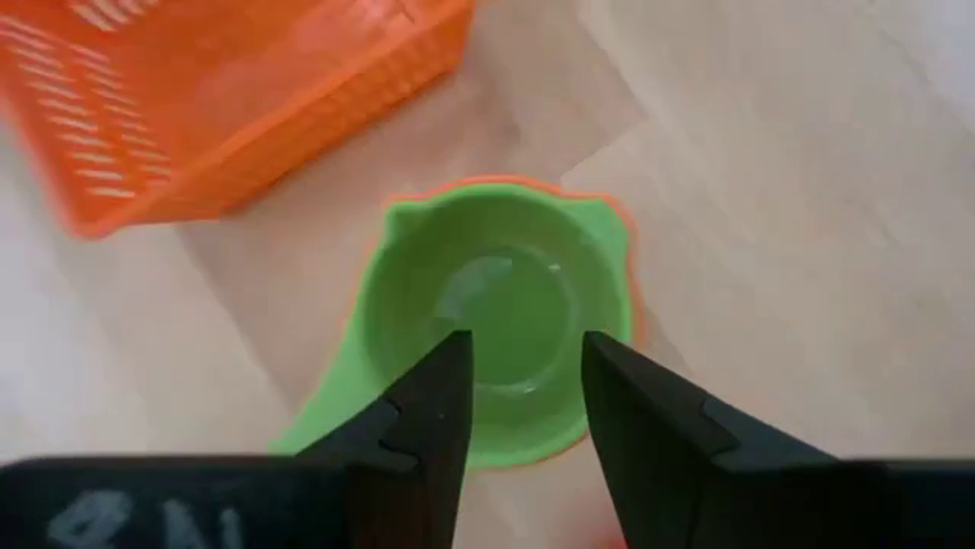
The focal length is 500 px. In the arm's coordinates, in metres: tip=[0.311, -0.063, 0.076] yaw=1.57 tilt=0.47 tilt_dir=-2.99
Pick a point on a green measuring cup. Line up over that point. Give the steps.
Green measuring cup: at (503, 328)
Spot straight below the gripper: (532, 345)
Error right in the picture ≈ -0.010 m
Error up in the picture ≈ 0.006 m
Picture right, in the arm's axes = (cos(yaw), sin(yaw)) = (cos(1.57), sin(1.57)) = (0.001, 1.000)
Picture up, in the arm's axes = (-sin(yaw), cos(yaw)) = (-1.000, 0.001)
Move = error right × picture right + error up × picture up = -0.010 × (0.001, 1.000) + 0.006 × (-1.000, 0.001) = (-0.006, -0.010) m
Target = tip + move = (0.311, -0.063) + (-0.006, -0.010) = (0.305, -0.073) m
Length of the move = √((-0.006)² + (-0.010)²) = 0.012 m
Lined up to begin with (within 0.02 m)? 0.012 < 0.02, so yes
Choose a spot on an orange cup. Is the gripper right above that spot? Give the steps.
Orange cup: at (622, 229)
Spot straight below the gripper: (532, 345)
Error right in the picture ≈ 0.026 m
Error up in the picture ≈ 0.034 m
Picture right, in the arm's axes = (cos(yaw), sin(yaw)) = (cos(1.57), sin(1.57)) = (0.001, 1.000)
Picture up, in the arm's axes = (-sin(yaw), cos(yaw)) = (-1.000, 0.001)
Move = error right × picture right + error up × picture up = 0.026 × (0.001, 1.000) + 0.034 × (-1.000, 0.001) = (-0.034, 0.026) m
Target = tip + move = (0.311, -0.063) + (-0.034, 0.026) = (0.277, -0.037) m
Length of the move = √((-0.034)² + 0.026²) = 0.043 m
Lined up (within 0.02 m)? 0.043 ≥ 0.02, so no
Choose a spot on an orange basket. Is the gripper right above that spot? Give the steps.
Orange basket: at (229, 92)
Spot straight below the gripper: (532, 345)
Error right in the picture ≈ -0.126 m
Error up in the picture ≈ 0.104 m
Picture right, in the arm's axes = (cos(yaw), sin(yaw)) = (cos(1.57), sin(1.57)) = (0.001, 1.000)
Picture up, in the arm's axes = (-sin(yaw), cos(yaw)) = (-1.000, 0.001)
Move = error right × picture right + error up × picture up = -0.126 × (0.001, 1.000) + 0.104 × (-1.000, 0.001) = (-0.104, -0.126) m
Target = tip + move = (0.311, -0.063) + (-0.104, -0.126) = (0.207, -0.189) m
Length of the move = √((-0.104)² + (-0.126)²) = 0.163 m
Lined up (within 0.02 m)? 0.163 ≥ 0.02, so no
